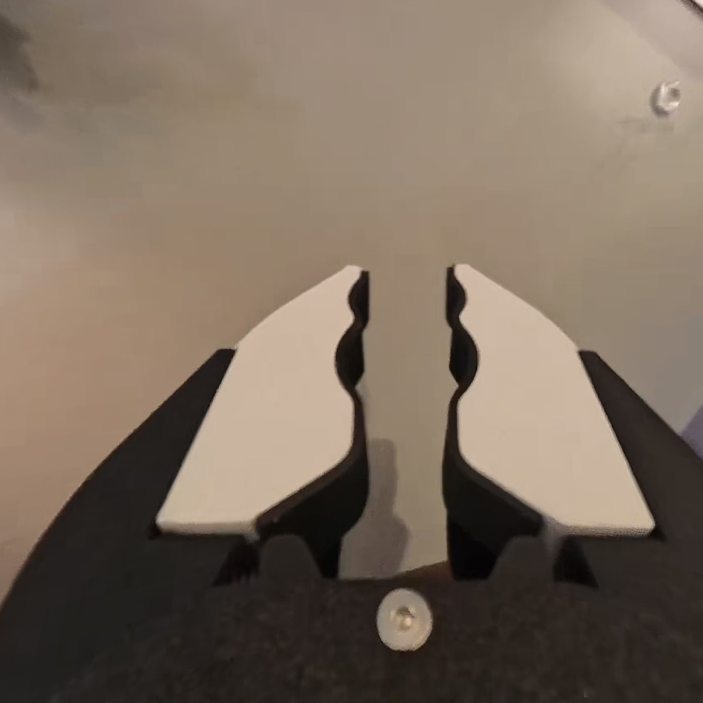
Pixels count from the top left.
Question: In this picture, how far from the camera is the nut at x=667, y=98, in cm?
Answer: Around 25.3 cm.

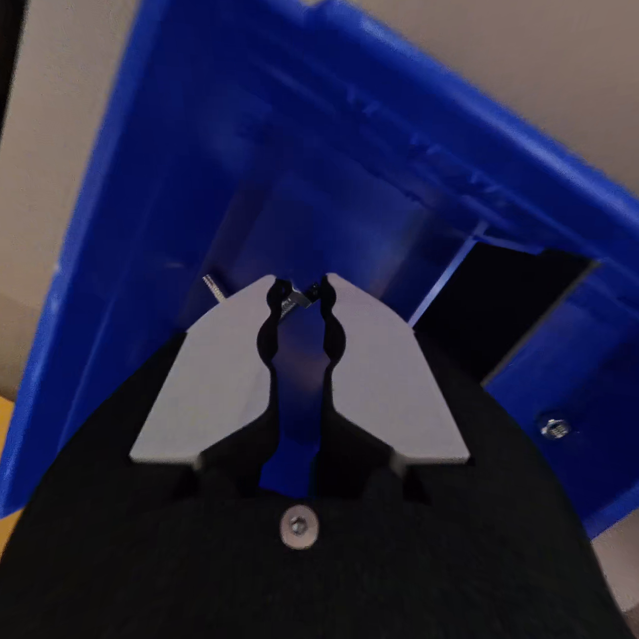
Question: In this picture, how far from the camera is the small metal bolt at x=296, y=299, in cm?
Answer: Around 13.3 cm.

